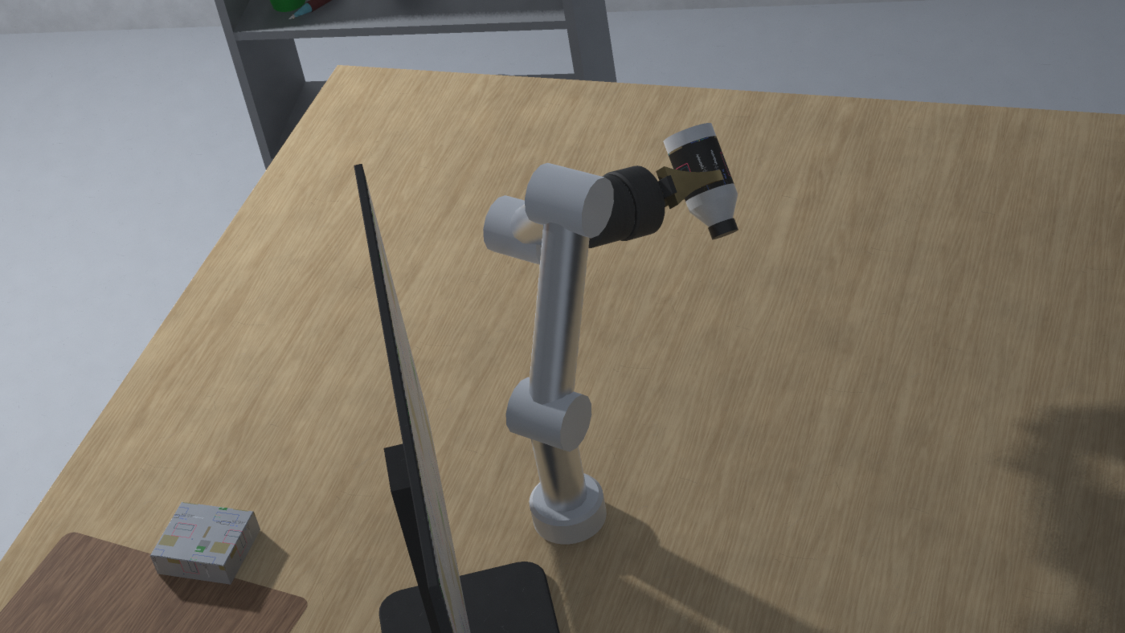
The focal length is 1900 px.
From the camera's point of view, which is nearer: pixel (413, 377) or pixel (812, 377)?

pixel (413, 377)

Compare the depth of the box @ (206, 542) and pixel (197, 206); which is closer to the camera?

the box @ (206, 542)

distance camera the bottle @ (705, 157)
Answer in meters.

2.01 m

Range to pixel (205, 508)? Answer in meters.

2.00 m

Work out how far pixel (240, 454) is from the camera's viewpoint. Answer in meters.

2.10 m

